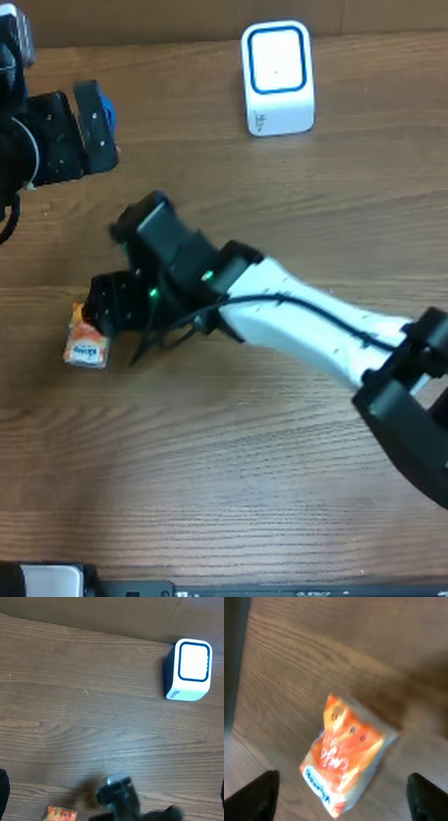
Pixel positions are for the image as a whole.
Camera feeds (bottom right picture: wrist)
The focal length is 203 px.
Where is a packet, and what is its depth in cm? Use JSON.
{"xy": [345, 753], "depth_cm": 13.2}
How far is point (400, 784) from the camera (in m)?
0.14
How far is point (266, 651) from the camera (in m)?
0.24
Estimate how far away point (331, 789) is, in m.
0.14
